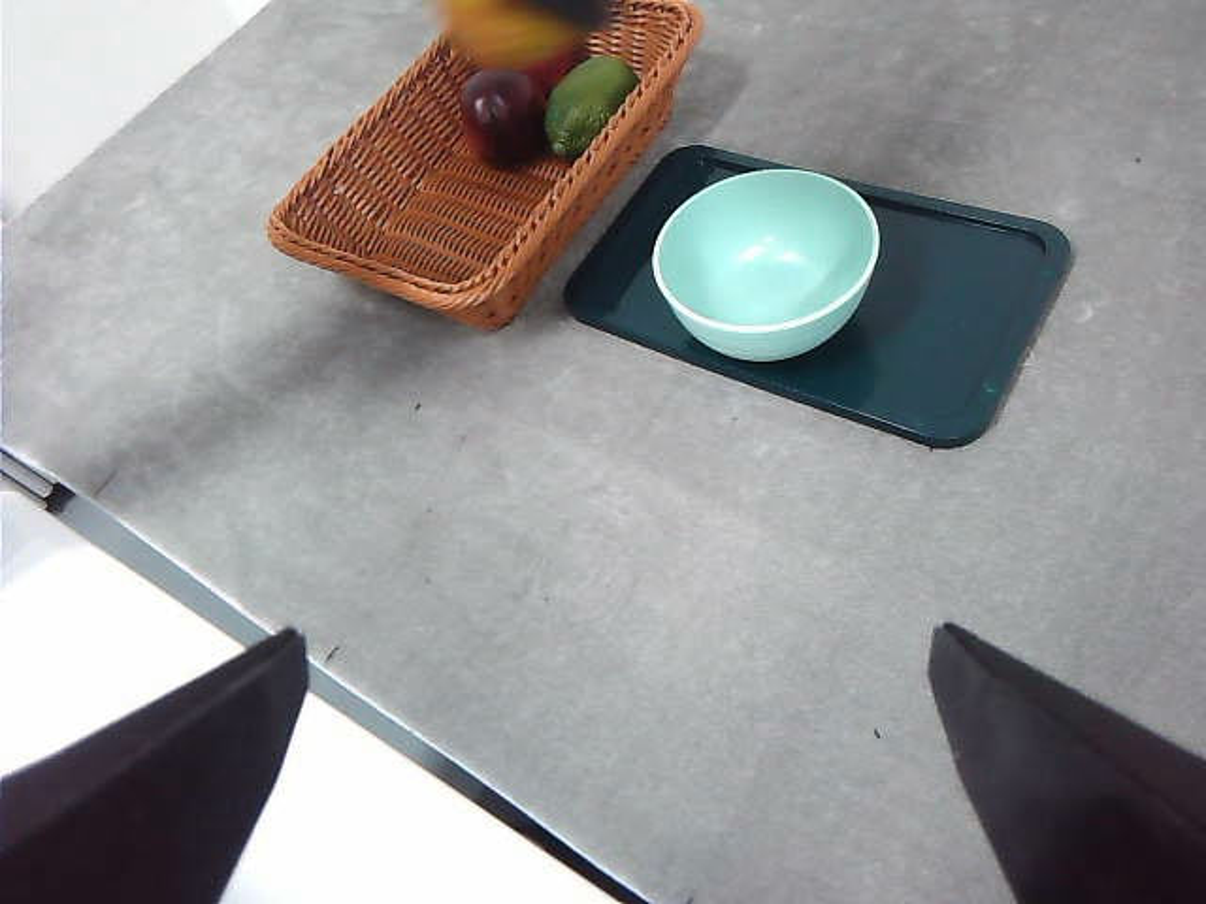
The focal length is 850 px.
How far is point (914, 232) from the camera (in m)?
0.511
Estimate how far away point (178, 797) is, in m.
0.093
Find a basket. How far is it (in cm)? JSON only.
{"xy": [443, 217], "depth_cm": 60.1}
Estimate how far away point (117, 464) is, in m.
0.552
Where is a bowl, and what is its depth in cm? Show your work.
Position in the image: (765, 258)
Endpoints: (678, 319), (866, 201)
Size in pixels = √((866 − 678)² + (319 − 201)²) = 222 px
Real size ≈ 12.1 cm
Distance from the camera = focal length × real size / size in pixels = 850 × 12.1 / 222 = 46.3 cm
